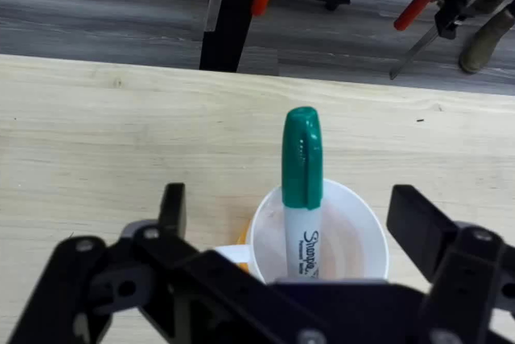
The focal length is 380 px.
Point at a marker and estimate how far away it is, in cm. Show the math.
Position in the image: (301, 139)
Opposite edges: (282, 192), (322, 192)
Span in pixels = 322 − 282 = 40 px
Real span ≈ 2.0 cm
Depth = focal length × real span ÷ span in pixels = 380 × 2.0 ÷ 40 = 19.0 cm
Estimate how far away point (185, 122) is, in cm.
30.2
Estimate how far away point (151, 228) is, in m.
0.115
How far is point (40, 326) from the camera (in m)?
0.080
